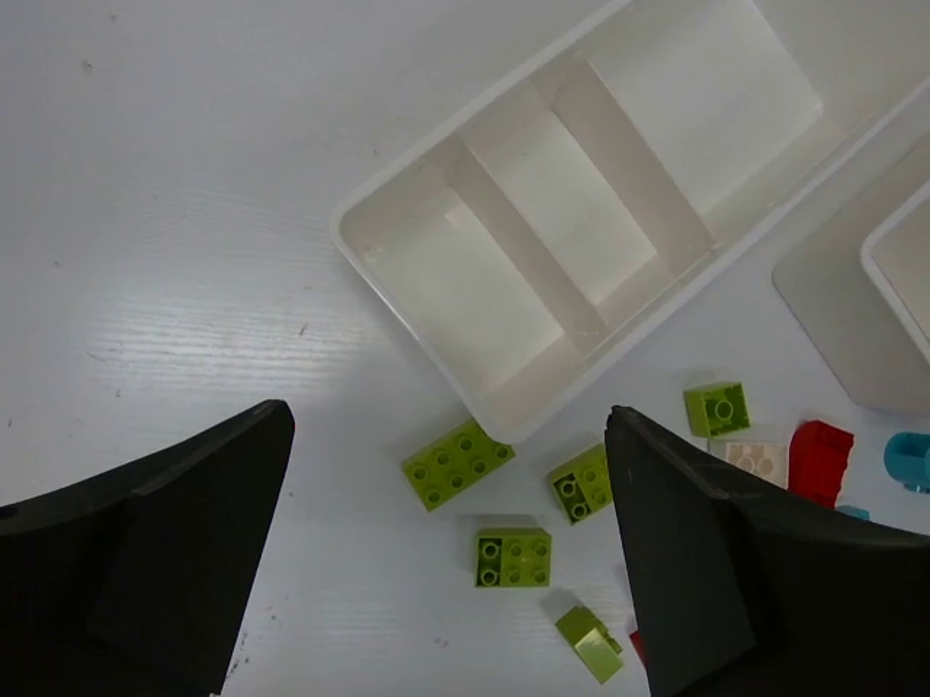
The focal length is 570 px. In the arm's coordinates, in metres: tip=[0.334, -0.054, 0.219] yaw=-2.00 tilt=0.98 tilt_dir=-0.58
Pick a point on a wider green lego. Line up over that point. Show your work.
Wider green lego: pixel (583, 630)
Where the gripper would land: (386, 406)
Offset right in the image ≈ 0.119 m
Offset up in the image ≈ -0.136 m
Image right, in the arm's axes = (cos(yaw), sin(yaw)) = (cos(-2.00), sin(-2.00)) = (-0.416, -0.909)
Image up, in the arm's axes = (-sin(yaw), cos(yaw)) = (0.909, -0.416)
Move = offset right × image right + offset up × image up = 0.119 × (-0.416, -0.909) + (-0.136) × (0.909, -0.416) = (-0.173, -0.052) m
New position = tip + move = (0.334, -0.054) + (-0.173, -0.052) = (0.161, -0.106) m
Length of the move = √((-0.173)² + (-0.052)²) = 0.181 m
Lined up already (within 0.02 m)? 0.181 ≥ 0.02, so no
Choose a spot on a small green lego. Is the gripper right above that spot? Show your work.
Small green lego: pixel (462, 456)
Where the gripper would land: (386, 406)
Offset right in the image ≈ 0.044 m
Offset up in the image ≈ -0.029 m
Image right, in the arm's axes = (cos(yaw), sin(yaw)) = (cos(-2.00), sin(-2.00)) = (-0.416, -0.909)
Image up, in the arm's axes = (-sin(yaw), cos(yaw)) = (0.909, -0.416)
Move = offset right × image right + offset up × image up = 0.044 × (-0.416, -0.909) + (-0.029) × (0.909, -0.416) = (-0.045, -0.028) m
New position = tip + move = (0.334, -0.054) + (-0.045, -0.028) = (0.289, -0.082) m
Length of the move = √((-0.045)² + (-0.028)²) = 0.053 m
Lined up (within 0.02 m)? 0.053 ≥ 0.02, so no
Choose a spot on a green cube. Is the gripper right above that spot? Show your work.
Green cube: pixel (718, 410)
Where the gripper would land: (386, 406)
Offset right in the image ≈ 0.220 m
Offset up in the image ≈ -0.002 m
Image right, in the arm's axes = (cos(yaw), sin(yaw)) = (cos(-2.00), sin(-2.00)) = (-0.416, -0.909)
Image up, in the arm's axes = (-sin(yaw), cos(yaw)) = (0.909, -0.416)
Move = offset right × image right + offset up × image up = 0.220 × (-0.416, -0.909) + (-0.002) × (0.909, -0.416) = (-0.093, -0.199) m
New position = tip + move = (0.334, -0.054) + (-0.093, -0.199) = (0.241, -0.253) m
Length of the move = √((-0.093)² + (-0.199)²) = 0.220 m
Lined up (within 0.02 m)? 0.220 ≥ 0.02, so no
